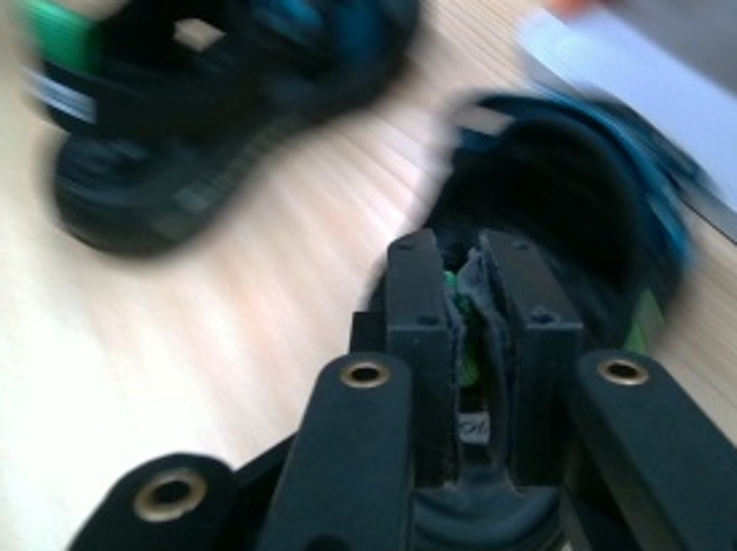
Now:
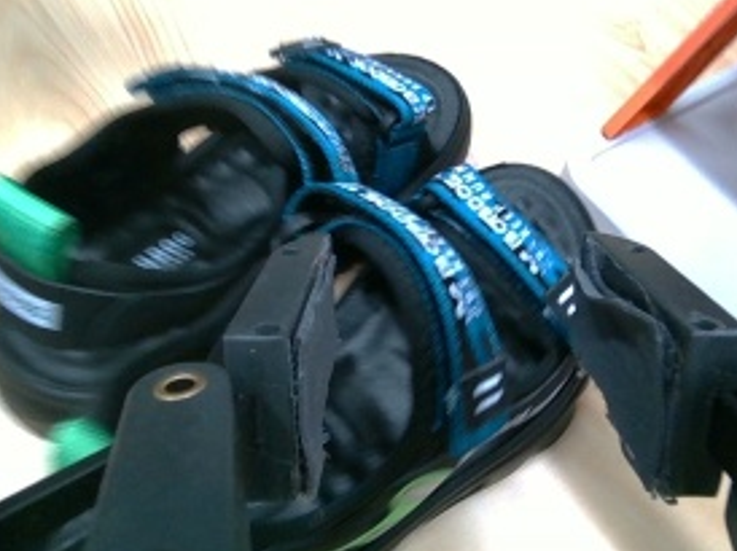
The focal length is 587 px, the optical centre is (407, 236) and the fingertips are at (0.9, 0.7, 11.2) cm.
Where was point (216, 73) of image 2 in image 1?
out of view
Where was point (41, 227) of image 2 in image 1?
[73, 27]
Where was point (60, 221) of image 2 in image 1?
[88, 22]
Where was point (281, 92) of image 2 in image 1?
out of view
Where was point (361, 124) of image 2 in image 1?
out of view
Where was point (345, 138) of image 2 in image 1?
[319, 8]
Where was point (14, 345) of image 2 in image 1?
[71, 163]
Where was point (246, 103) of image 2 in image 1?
out of view
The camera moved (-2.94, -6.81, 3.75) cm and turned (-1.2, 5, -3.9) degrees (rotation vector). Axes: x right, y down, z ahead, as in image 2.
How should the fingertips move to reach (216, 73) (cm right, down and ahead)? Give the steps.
Same point in image 1: out of view, so can't triangulate
Depth by eye ≈ 16.1 cm
Right of the camera = (x − centre x) × depth / focal length = (216 − 407) × 16.1 / 587 = -5.2 cm
Down from the camera = (y − centre y) × depth / focal length = (73 − 236) × 16.1 / 587 = -4.5 cm
Offset = (right, down, depth) − fingertips = (-5.2, -4.5, 16.1) − (0.9, 0.7, 11.2) = (-6.1, -5.2, 4.9) cm
Between the fingers? no
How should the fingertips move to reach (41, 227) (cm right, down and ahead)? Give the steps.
Same point in image 1: (73, 27)
Lens distortion: small
With the camera's turn undone = (73, 27) rotated by (1.2, -5, 3.9) degrees = (15, -25)
Parallax in y = -25 − 227 = -252 px
Pixels from centre = -25 − 236 = -261 px
Depth = (focal length × move down − pixels from centre × move ahead) / parallax = (587 × (-6.81) − (-261) × 3.75) / (-252) = (-3997.47 − (-978.75)) / (-252) = -3018.72 / (-252) = 12.0 cm
Right of the camera = (x − centre x) × depth / focal length = (41 − 407) × 12.0 / 587 = -7.5 cm
Down from the camera = (y − centre y) × depth / focal length = (227 − 236) × 12.0 / 587 = -0.2 cm
Offset = (right, down, depth) − fingertips = (-7.5, -0.2, 12.0) − (0.9, 0.7, 11.2) = (-8.4, -0.9, 0.8) cm
Between the fingers? no
